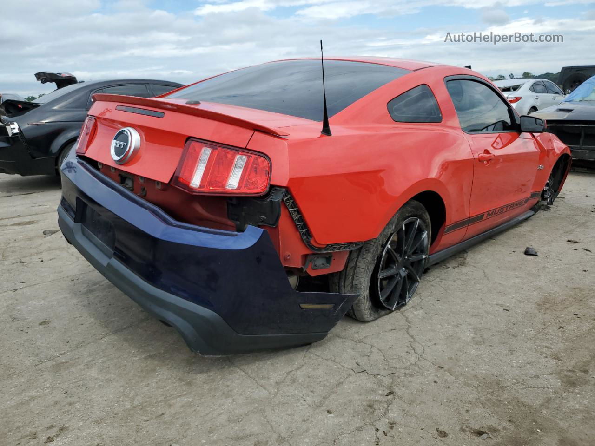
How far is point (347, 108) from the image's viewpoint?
265 centimetres

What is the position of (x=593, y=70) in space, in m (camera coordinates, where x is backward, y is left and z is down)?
(-16.73, -9.72, -4.99)

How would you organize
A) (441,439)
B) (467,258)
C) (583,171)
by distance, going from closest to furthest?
(441,439) → (467,258) → (583,171)

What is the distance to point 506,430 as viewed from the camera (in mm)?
2068

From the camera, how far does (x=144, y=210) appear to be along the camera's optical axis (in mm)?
2201

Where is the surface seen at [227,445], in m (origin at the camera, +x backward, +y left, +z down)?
(-1.96, 0.27, 0.86)

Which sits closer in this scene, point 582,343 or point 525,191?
point 582,343

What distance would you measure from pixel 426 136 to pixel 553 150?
2.52 m

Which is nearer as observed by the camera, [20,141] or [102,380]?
[102,380]

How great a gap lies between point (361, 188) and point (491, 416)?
1139 mm

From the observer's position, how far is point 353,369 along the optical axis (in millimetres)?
2482

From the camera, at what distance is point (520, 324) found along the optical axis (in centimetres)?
299

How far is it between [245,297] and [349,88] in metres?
1.39

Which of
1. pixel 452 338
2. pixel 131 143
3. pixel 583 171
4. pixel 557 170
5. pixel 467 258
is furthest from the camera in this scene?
pixel 583 171

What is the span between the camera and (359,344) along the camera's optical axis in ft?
8.92

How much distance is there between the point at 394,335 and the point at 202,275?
49.7 inches

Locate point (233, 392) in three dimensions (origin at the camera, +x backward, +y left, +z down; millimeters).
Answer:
(-2287, 287, 762)

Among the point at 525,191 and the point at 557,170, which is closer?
the point at 525,191

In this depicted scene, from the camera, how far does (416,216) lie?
9.84 ft

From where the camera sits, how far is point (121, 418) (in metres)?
2.11

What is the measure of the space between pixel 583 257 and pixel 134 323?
3.49 metres

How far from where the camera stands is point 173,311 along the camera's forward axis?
210 centimetres

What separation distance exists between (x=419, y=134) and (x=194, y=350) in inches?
67.1
